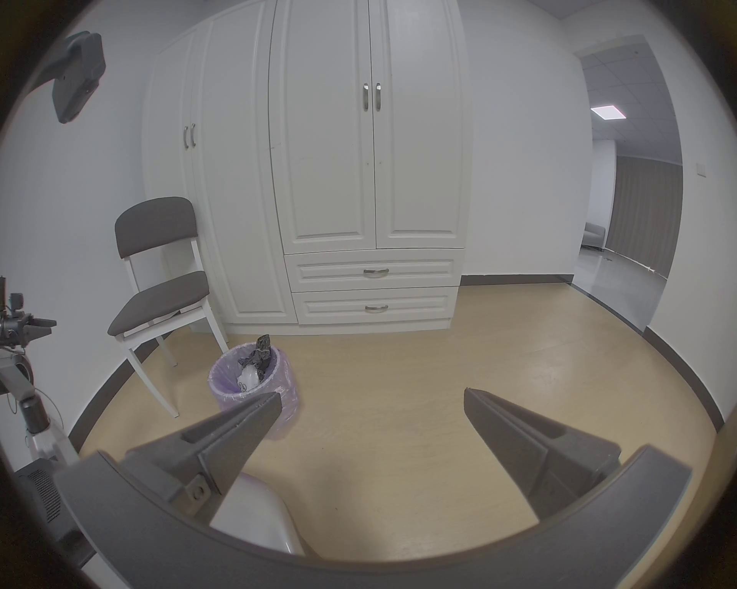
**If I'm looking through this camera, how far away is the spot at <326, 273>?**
Approximately 34.1 inches

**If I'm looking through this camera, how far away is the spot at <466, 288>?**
Approximately 59.1 inches

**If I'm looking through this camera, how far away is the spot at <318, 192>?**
Approximately 27.9 inches

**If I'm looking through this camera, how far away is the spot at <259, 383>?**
Approximately 21.5 inches

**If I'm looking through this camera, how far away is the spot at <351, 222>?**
Approximately 30.3 inches

